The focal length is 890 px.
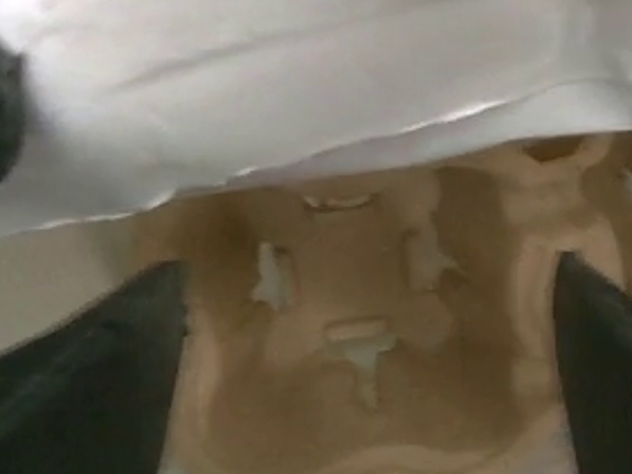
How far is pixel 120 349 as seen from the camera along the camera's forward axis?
0.114 m

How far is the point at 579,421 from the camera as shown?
12.9 centimetres

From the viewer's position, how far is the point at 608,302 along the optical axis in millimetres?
118

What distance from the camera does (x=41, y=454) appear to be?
0.090m

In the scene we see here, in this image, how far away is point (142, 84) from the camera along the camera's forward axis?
8.1 cm

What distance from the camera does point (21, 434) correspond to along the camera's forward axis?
0.278ft

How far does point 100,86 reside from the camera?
80 mm

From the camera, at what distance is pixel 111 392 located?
111 mm

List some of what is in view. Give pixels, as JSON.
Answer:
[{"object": "brown pulp cup carrier", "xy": [421, 371]}]
